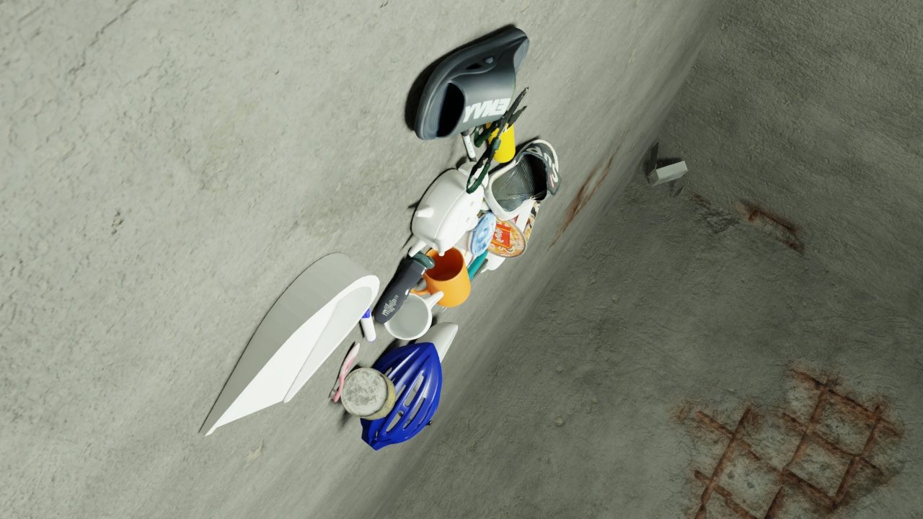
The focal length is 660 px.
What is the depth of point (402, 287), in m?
1.081
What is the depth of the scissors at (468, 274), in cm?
129.0
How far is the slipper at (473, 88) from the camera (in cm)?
86.2
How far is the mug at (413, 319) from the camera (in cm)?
117.5
